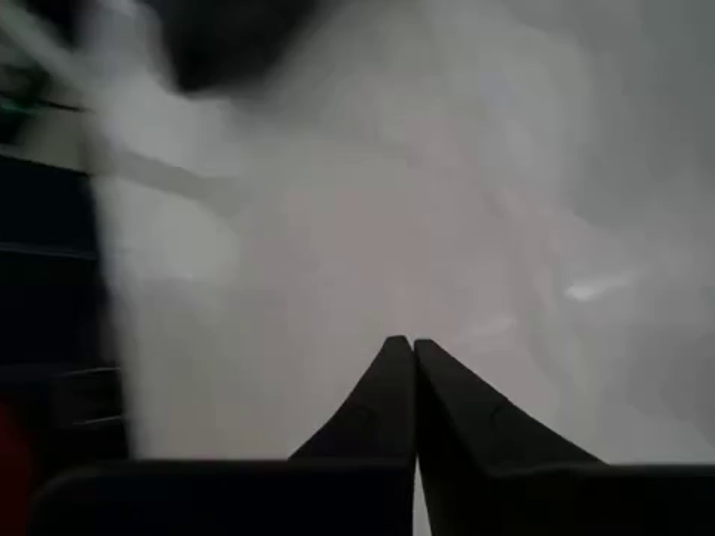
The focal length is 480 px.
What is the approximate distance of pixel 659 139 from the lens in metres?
0.172

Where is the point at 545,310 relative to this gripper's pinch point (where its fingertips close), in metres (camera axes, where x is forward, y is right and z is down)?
(0.086, 0.064, -0.002)

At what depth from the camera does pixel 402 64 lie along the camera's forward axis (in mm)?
252

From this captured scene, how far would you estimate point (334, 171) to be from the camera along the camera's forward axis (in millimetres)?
279

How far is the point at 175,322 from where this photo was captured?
1.257ft

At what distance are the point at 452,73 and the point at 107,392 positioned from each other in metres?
0.382

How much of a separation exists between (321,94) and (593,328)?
0.200 metres

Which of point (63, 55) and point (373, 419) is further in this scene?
point (63, 55)

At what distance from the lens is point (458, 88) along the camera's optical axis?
22.9cm

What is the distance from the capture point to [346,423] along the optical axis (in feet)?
0.215

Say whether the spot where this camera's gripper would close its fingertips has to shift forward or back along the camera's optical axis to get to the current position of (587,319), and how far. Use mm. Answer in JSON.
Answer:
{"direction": "forward", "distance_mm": 75}

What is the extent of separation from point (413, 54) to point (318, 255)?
0.119 metres

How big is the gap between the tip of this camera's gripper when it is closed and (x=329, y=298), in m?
0.167

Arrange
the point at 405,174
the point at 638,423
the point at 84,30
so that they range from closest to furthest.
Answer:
the point at 638,423
the point at 405,174
the point at 84,30

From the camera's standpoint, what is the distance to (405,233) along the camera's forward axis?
0.797 feet

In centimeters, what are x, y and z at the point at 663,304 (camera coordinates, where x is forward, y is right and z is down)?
(16.8, 10.7, 1.3)

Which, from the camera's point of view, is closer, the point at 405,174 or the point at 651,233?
the point at 651,233

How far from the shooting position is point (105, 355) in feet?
1.403

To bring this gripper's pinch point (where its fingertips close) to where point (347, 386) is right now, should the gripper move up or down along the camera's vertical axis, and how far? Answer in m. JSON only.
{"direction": "down", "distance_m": 0.044}

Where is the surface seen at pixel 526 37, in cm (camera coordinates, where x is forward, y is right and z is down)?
(20.8, 7.3, -9.9)

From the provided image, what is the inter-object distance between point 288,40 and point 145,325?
25.9cm

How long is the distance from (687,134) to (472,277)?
95mm

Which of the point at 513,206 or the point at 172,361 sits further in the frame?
the point at 172,361

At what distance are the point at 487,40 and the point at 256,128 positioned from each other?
0.553 ft

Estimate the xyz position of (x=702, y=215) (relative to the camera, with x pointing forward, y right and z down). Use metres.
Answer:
(0.162, 0.117, -0.018)

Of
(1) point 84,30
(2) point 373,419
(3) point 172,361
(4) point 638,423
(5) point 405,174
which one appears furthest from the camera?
(1) point 84,30

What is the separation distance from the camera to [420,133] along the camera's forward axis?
9.48 inches
